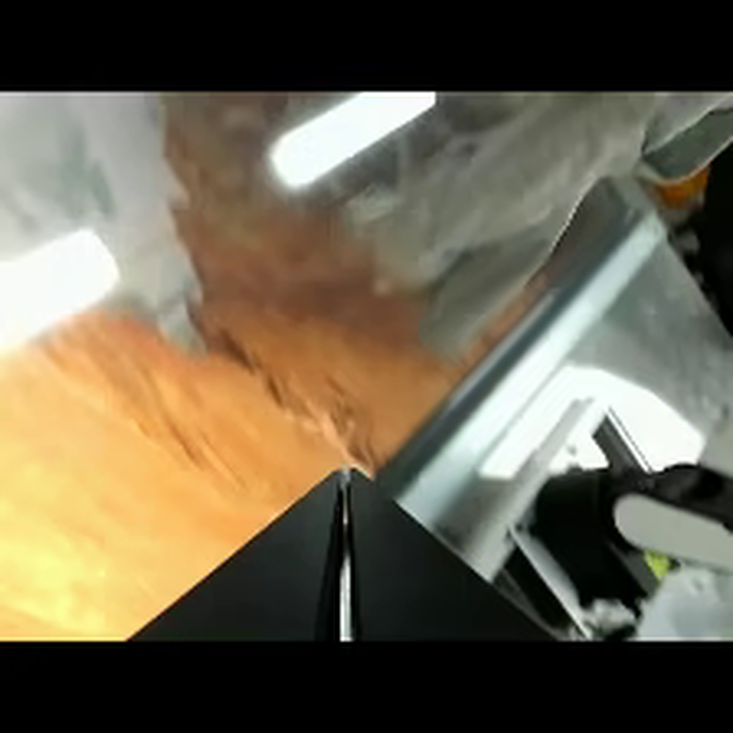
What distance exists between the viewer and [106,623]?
0.530 metres

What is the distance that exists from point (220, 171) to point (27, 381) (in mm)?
268

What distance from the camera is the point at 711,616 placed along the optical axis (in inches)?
37.71

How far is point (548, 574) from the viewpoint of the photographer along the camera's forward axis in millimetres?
757

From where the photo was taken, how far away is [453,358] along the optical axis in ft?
2.658

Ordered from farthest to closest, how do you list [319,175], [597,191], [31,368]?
[597,191] → [319,175] → [31,368]

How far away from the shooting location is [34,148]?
607mm

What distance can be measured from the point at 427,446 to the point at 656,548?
220 millimetres

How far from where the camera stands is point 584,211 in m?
1.024

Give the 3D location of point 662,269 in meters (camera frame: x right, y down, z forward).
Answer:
(0.443, -0.151, 1.084)

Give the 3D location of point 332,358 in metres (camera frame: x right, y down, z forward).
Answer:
(-0.009, -0.019, 0.716)

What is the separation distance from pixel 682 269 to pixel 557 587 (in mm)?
574

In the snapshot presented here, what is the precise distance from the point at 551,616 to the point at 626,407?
0.299 m

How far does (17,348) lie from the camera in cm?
55.1

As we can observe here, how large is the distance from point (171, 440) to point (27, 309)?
0.463ft

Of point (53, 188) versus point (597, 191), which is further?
point (597, 191)

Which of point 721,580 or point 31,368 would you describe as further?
point 721,580

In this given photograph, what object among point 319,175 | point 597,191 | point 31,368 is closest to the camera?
point 31,368

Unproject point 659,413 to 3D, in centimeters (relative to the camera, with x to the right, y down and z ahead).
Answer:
(39.7, 4.4, 98.3)

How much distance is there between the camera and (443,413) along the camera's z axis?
0.783 meters

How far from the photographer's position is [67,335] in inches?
22.65

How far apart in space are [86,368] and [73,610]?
171 millimetres
